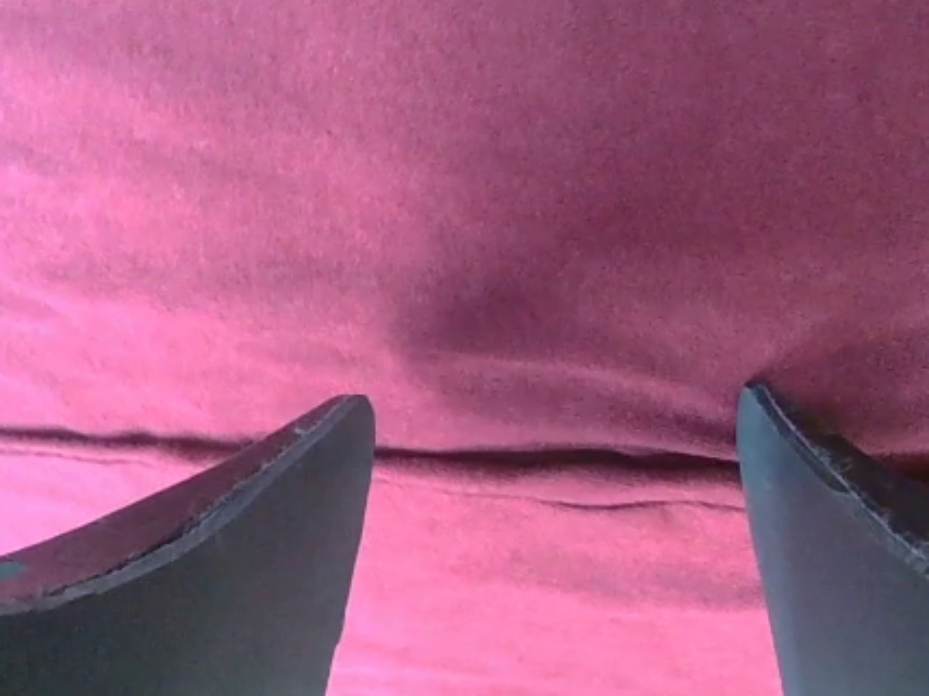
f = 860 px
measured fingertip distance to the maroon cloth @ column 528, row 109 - 56 millimetres
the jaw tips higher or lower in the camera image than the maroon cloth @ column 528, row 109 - lower
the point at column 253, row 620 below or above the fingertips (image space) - below
